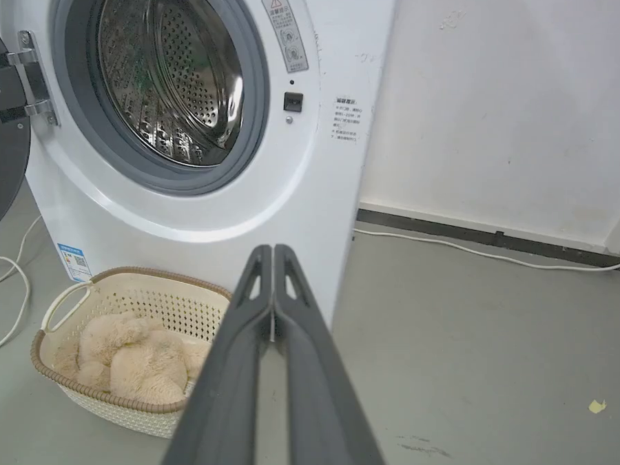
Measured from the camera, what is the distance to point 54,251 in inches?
33.09

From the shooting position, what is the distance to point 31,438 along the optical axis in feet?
1.564

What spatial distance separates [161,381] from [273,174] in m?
0.356

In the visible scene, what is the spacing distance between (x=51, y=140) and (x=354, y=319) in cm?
68.7

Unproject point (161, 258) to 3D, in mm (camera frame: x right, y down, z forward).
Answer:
(-273, 48, 596)

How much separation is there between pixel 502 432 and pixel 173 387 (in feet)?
1.802

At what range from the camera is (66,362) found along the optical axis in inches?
19.40

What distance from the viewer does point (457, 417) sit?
2.009 ft

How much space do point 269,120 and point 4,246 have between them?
928mm

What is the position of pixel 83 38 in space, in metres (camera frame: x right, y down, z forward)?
(-0.335, -0.291, 0.459)

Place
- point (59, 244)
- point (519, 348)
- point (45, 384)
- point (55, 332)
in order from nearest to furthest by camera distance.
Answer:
point (55, 332) → point (45, 384) → point (59, 244) → point (519, 348)

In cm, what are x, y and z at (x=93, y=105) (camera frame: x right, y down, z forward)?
(-34.8, -20.6, 50.3)

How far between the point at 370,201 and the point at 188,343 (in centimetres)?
66.5

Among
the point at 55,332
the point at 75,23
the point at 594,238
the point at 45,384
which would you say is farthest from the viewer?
the point at 594,238

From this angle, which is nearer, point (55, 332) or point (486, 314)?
point (55, 332)

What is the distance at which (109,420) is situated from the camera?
493 millimetres

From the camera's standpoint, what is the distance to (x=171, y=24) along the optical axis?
2.086 ft

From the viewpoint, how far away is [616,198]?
0.889 m

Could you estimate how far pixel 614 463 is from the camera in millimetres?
569

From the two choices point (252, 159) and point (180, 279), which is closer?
point (252, 159)

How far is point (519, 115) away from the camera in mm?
833

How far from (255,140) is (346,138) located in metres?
0.123

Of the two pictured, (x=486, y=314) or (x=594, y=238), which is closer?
(x=486, y=314)
